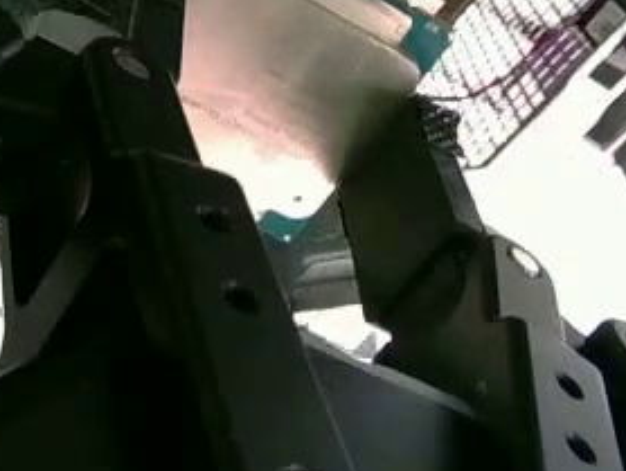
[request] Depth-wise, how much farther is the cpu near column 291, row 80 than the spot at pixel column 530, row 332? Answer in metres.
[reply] Roughly 0.045 metres.
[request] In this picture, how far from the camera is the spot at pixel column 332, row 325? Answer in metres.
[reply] Roughly 0.323 metres.
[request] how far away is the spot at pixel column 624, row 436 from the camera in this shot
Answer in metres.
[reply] Roughly 0.111 metres.
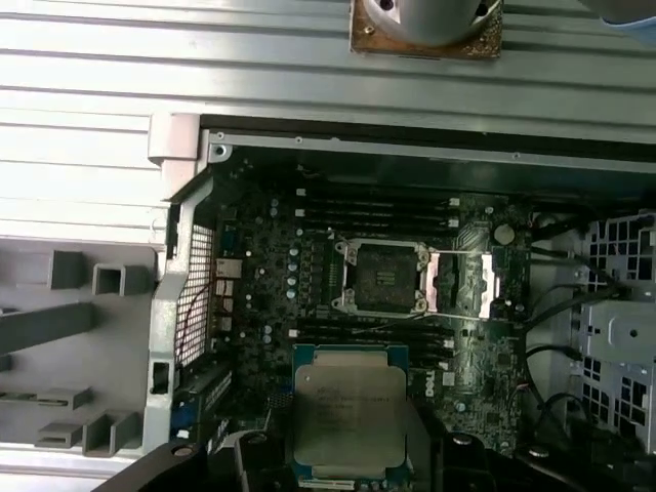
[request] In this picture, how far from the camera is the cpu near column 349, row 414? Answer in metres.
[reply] Roughly 0.153 metres.
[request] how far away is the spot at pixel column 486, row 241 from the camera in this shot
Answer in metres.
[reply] Roughly 0.401 metres.
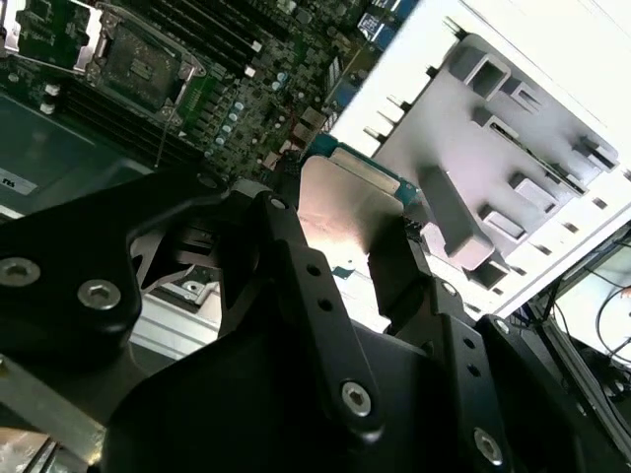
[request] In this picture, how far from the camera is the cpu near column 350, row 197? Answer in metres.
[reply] Roughly 0.144 metres.
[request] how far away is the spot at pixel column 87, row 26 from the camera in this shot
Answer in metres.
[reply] Roughly 0.330 metres.
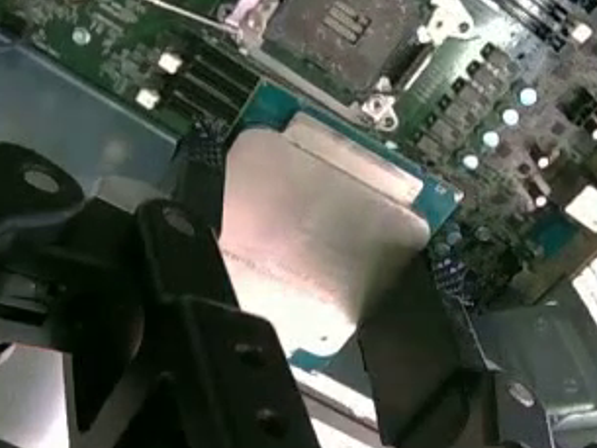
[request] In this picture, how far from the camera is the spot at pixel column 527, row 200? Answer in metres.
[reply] Roughly 0.415 metres.
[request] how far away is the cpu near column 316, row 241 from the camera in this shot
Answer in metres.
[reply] Roughly 0.149 metres.
